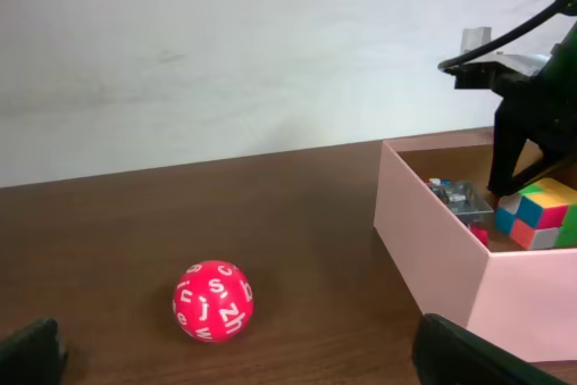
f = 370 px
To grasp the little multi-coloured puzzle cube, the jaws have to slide right.
